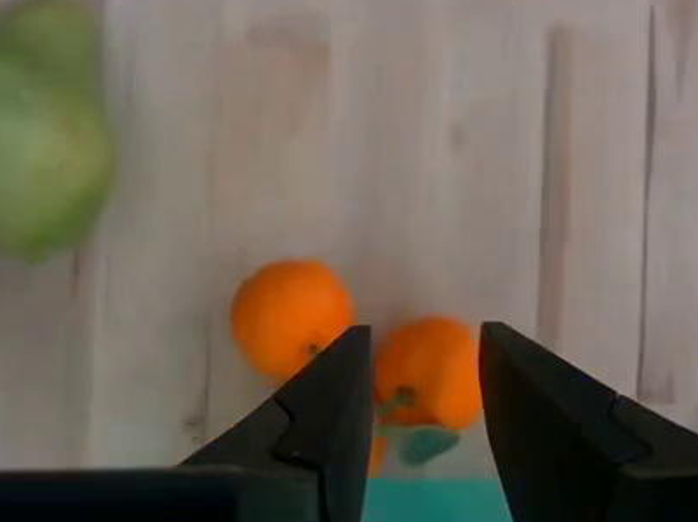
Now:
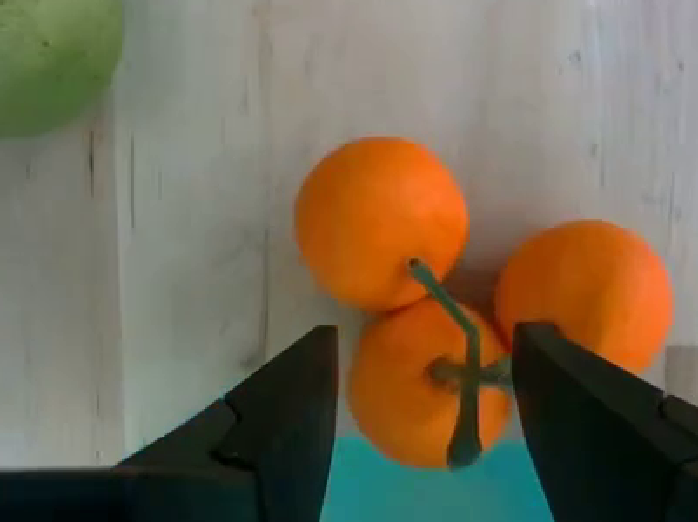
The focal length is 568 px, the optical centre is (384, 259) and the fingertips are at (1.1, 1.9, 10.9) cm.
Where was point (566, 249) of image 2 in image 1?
[418, 337]
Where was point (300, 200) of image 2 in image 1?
[234, 304]
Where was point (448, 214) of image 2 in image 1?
[339, 313]
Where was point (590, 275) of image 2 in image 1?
[434, 355]
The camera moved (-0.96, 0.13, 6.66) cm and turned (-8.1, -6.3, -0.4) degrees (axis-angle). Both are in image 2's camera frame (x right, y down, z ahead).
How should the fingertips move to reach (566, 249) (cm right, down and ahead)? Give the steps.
Match in image 1: (418, 337)
Lens distortion: small
With the camera's turn undone = (418, 337) rotated by (8.1, 6.3, 0.4) degrees = (481, 257)
Shift in x = 481 - 566 = -85 px
Pixels from centre = 481 - 384 = 97 px
Depth = (focal length * move right - pixels from centre * move ahead) / shift = (568 * (-0.96) - 97 * 6.66) / (-85) = (-545.28 - 646.02) / (-85) = -1191.3 / (-85) = 14.0 cm
Right of the camera = (x - centre x) * depth / focal length = (566 - 384) * 14.0 / 568 = 4.5 cm
Down from the camera = (y - centre y) * depth / focal length = (249 - 259) * 14.0 / 568 = -0.2 cm
Offset = (right, down, depth) - fingertips = (4.5, -0.2, 14.0) - (1.1, 1.9, 10.9) = (3.4, -2.1, 3.1) cm
If I closed now, would that point be between the fingertips? no
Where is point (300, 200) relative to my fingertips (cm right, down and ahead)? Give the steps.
Match in image 1: (234, 304)
Lens distortion: small
With the camera's turn undone = (234, 304) rotated by (8.1, 6.3, 0.4) degrees = (299, 223)
Shift in y = 223 - 200 = 23 px
Pixels from centre = 223 - 259 = -36 px
Depth = (focal length * move down - pixels from centre * move ahead) / shift = (568 * 0.13 - (-36) * 6.66) / 23 = (73.84 - (-239.76)) / 23 = 313.6 / 23 = 13.6 cm
Right of the camera = (x - centre x) * depth / focal length = (300 - 384) * 13.6 / 568 = -2.0 cm
Down from the camera = (y - centre y) * depth / focal length = (200 - 259) * 13.6 / 568 = -1.4 cm
Offset = (right, down, depth) - fingertips = (-2.0, -1.4, 13.6) - (1.1, 1.9, 10.9) = (-3.1, -3.3, 2.7) cm
If I closed now, would that point be between the fingertips? no
